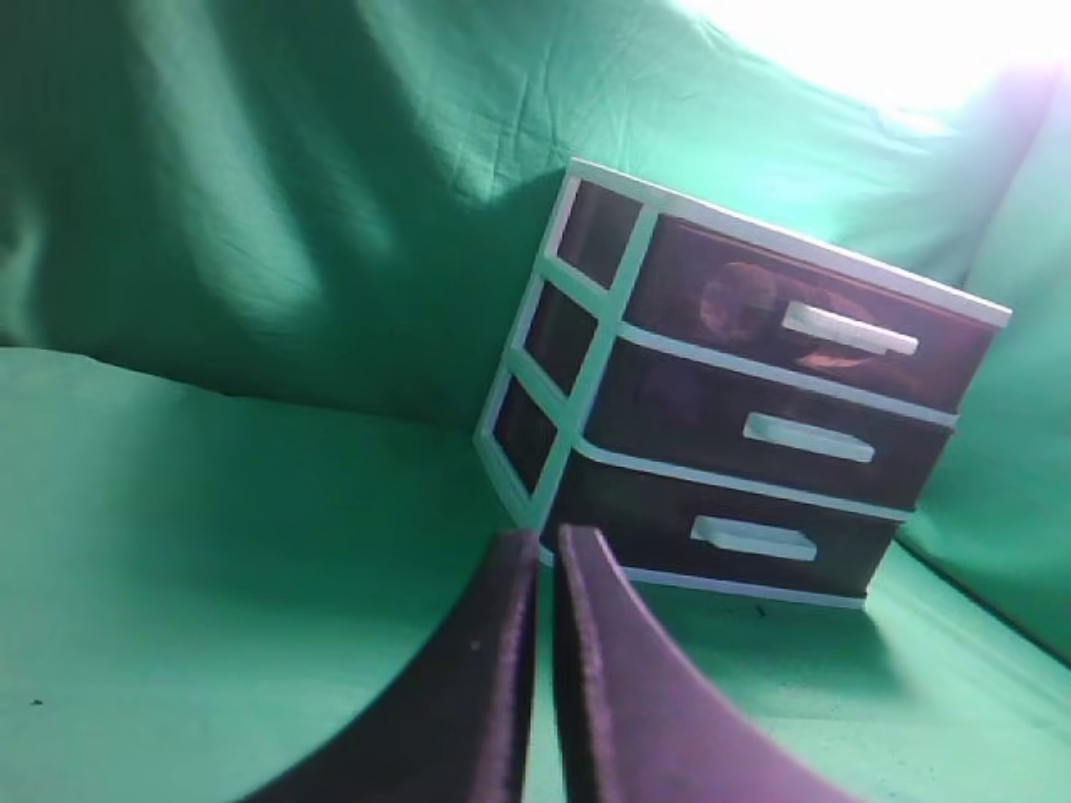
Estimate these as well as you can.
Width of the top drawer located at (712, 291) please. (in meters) About 0.076 meters, judging by the image.
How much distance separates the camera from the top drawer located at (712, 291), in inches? I'd say 22.9 inches.
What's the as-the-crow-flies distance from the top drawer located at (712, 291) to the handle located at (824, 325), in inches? I get 3.5 inches.
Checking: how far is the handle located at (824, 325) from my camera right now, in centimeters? Looks like 59.9 centimeters.
